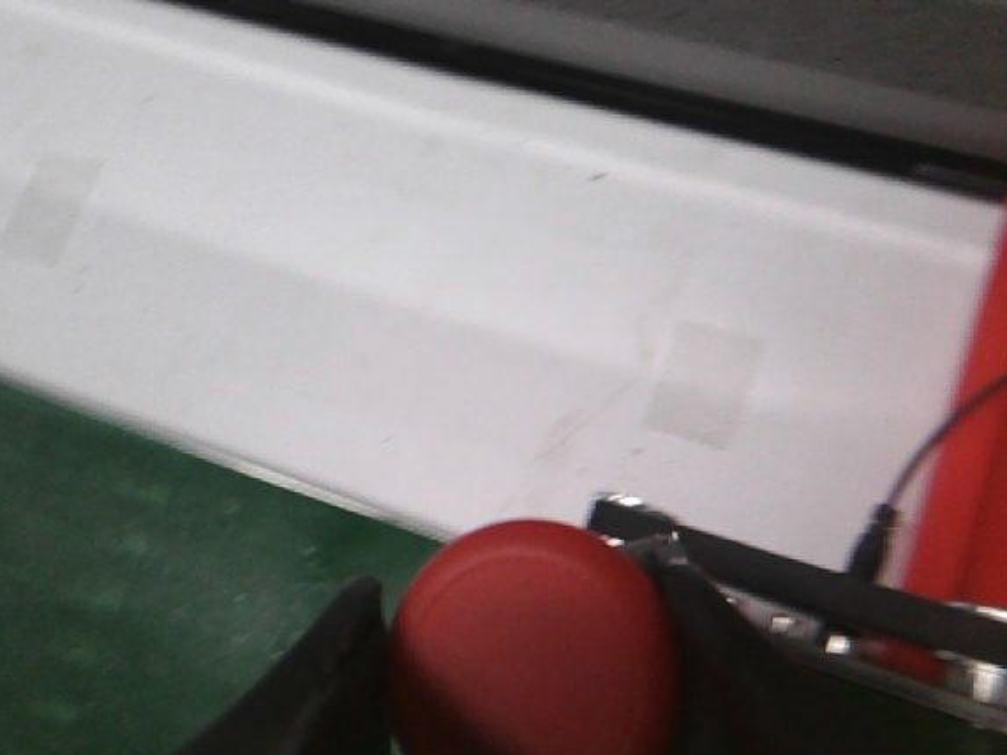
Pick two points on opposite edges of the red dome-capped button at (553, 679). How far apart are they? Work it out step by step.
Real size: about 3.3 cm
Edges: (392, 679), (676, 679)
Size in pixels = 676 - 392 = 284 px
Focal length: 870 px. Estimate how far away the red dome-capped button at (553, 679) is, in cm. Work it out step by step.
Distance = focal length * real size / size in pixels = 870 * 3.3 / 284 = 10.1 cm
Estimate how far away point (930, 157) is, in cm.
29.6
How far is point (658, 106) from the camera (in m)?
0.32
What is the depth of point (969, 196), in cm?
29.4
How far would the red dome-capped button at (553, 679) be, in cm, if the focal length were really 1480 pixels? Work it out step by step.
Distance = focal length * real size / size in pixels = 1480 * 3.3 / 284 = 17.2 cm
